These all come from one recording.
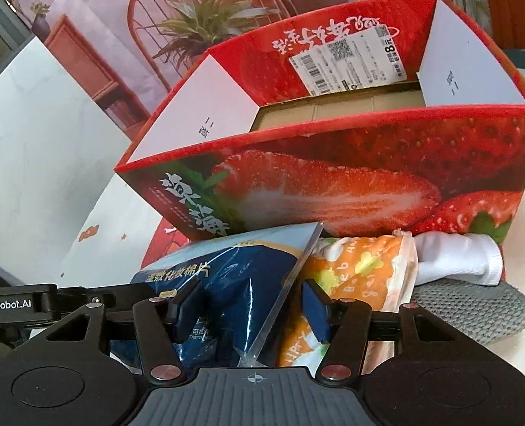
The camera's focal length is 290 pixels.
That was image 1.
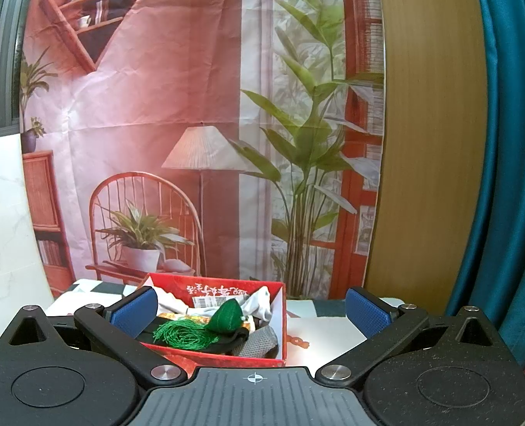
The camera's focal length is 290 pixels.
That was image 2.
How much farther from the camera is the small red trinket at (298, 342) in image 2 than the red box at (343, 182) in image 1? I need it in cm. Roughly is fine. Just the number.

43

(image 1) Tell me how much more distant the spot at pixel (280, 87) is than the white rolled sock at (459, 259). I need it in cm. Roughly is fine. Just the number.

22

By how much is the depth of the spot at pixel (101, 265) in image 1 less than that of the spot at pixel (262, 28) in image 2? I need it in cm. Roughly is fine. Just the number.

27

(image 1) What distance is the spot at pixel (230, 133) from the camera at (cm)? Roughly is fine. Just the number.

35

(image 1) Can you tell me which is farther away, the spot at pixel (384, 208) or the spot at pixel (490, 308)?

spot at pixel (384, 208)

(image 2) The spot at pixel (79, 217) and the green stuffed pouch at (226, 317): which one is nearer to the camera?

green stuffed pouch at (226, 317)

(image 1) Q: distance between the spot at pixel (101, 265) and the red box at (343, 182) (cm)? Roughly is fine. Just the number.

38

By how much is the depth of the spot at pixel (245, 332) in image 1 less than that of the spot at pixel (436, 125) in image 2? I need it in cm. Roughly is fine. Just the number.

52

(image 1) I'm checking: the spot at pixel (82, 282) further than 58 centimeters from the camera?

no

